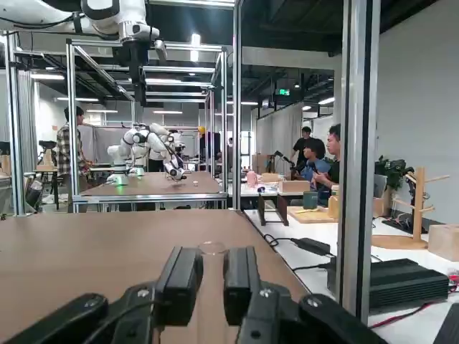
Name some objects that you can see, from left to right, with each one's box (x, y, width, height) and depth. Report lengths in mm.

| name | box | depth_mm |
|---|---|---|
| cardboard box | [252, 154, 20, 20] | 6366 |
| cardboard box | [261, 173, 20, 10] | 2933 |
| cardboard box | [279, 181, 32, 12] | 2490 |
| wooden tray | [288, 206, 50, 18] | 1430 |
| green cup | [303, 191, 15, 18] | 1625 |
| black power supply box | [327, 257, 122, 55] | 612 |
| wooden mug rack | [372, 167, 78, 82] | 1048 |
| cardboard box | [428, 224, 31, 38] | 925 |

